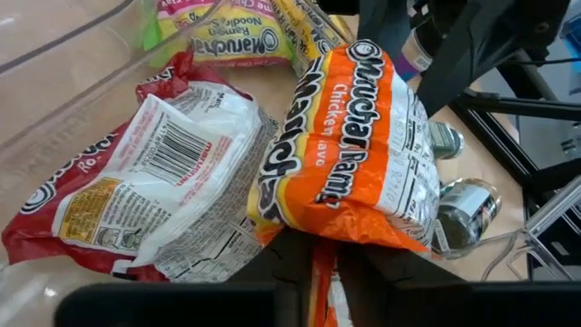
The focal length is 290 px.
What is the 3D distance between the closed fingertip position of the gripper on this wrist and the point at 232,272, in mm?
72

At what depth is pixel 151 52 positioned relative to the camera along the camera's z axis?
0.229 meters

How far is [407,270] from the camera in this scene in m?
0.061

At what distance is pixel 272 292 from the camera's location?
0.034 metres

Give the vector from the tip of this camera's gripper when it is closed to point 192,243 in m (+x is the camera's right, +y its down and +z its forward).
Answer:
(-0.058, 0.018, 0.030)

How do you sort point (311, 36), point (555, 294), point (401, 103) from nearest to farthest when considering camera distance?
point (555, 294) → point (401, 103) → point (311, 36)

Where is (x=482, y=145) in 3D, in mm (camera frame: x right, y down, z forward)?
(346, -38, 532)

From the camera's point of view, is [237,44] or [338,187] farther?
[237,44]

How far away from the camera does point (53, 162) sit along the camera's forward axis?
0.178 metres

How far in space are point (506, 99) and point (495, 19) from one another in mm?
449

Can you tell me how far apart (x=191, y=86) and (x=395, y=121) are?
12.0 cm

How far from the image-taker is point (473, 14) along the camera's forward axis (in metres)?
0.117

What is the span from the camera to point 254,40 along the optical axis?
26.0cm

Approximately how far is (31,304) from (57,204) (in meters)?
0.066

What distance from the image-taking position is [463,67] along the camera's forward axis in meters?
0.121

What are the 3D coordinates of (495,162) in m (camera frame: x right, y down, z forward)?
(0.373, -0.008, 0.536)

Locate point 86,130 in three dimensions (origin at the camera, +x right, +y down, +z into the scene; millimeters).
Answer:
(-137, -24, 194)

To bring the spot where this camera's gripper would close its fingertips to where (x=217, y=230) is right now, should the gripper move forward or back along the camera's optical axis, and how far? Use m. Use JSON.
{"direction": "forward", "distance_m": 0.033}

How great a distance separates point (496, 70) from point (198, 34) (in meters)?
0.732

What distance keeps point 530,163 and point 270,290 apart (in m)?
0.698

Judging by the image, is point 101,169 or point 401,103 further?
point 101,169

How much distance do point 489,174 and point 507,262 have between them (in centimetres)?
15.1

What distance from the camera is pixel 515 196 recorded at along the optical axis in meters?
0.529

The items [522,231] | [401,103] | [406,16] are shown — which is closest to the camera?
[401,103]

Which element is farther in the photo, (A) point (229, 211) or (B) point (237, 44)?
(B) point (237, 44)

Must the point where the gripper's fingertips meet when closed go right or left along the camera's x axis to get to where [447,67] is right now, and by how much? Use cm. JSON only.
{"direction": "right", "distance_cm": 5.3}

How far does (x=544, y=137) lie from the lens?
3375 mm
